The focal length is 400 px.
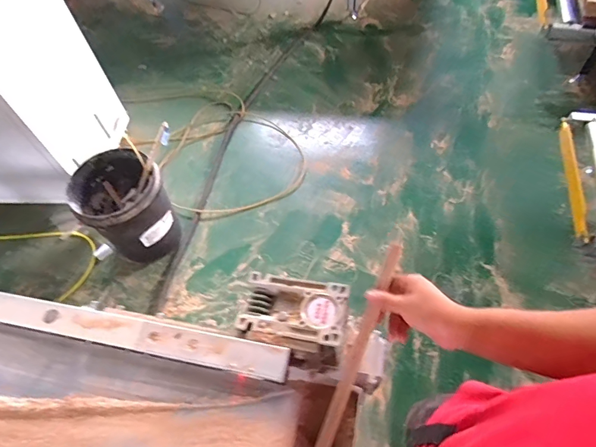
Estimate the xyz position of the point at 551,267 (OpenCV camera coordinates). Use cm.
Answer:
(100.8, 17.6, 159.5)

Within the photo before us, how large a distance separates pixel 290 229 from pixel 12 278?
124.2cm

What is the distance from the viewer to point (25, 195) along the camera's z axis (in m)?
1.807

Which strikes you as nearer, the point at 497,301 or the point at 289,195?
the point at 497,301

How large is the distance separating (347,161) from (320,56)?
1037 millimetres

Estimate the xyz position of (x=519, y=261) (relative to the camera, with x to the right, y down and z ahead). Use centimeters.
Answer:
(89.9, 15.3, 162.7)

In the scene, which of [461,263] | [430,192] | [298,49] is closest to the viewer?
[461,263]

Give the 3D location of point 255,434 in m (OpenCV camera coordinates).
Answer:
(-0.052, 0.255, 0.486)

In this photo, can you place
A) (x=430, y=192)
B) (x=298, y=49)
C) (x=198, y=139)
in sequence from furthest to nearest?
1. (x=298, y=49)
2. (x=198, y=139)
3. (x=430, y=192)

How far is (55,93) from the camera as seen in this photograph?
1659 millimetres

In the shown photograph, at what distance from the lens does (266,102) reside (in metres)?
2.353

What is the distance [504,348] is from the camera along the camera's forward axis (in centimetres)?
47.1

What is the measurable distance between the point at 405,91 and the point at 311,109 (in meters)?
0.546

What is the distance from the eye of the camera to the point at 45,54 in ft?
5.296

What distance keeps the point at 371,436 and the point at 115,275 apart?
1.204 m

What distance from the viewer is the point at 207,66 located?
261.5cm

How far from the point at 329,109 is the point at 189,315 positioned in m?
1.420

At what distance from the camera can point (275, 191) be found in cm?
197.7

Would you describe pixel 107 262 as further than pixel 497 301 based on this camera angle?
Yes

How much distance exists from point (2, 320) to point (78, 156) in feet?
4.282

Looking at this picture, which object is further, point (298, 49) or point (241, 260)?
point (298, 49)

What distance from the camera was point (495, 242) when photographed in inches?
66.41

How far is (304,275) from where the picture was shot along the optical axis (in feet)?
5.421
